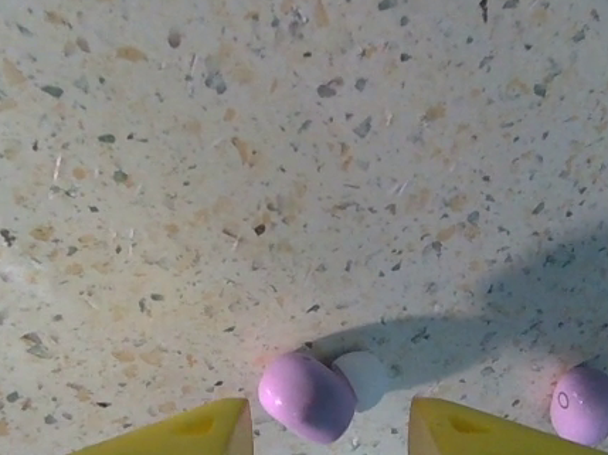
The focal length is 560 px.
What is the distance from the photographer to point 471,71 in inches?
3.84

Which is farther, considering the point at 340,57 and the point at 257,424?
the point at 257,424

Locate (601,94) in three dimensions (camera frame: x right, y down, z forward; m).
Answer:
(0.060, -0.027, 0.108)

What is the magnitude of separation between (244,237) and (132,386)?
0.122 ft

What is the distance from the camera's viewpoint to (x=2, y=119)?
0.264 ft

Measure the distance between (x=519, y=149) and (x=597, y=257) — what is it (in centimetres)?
4.1

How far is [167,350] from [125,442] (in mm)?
32

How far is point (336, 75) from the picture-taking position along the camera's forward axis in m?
0.09

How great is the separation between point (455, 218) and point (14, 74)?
81 mm

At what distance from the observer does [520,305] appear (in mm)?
129

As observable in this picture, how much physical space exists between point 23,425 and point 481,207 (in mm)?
98

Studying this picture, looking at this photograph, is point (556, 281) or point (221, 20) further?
point (556, 281)

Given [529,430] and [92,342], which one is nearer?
[529,430]

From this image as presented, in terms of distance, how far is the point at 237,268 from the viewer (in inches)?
4.04

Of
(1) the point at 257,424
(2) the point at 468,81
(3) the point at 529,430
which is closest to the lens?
(3) the point at 529,430

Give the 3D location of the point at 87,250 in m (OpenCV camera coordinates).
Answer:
(-0.036, 0.004, 0.093)

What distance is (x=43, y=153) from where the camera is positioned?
84 millimetres

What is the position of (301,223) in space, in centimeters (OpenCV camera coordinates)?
(0.0, -0.1, 10.2)

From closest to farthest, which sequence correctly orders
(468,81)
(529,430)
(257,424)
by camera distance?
(529,430) < (468,81) < (257,424)

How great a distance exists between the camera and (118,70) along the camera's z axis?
82mm

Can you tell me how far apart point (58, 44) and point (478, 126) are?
0.07 metres

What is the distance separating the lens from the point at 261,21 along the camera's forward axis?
0.08 metres

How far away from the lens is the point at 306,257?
4.16 inches
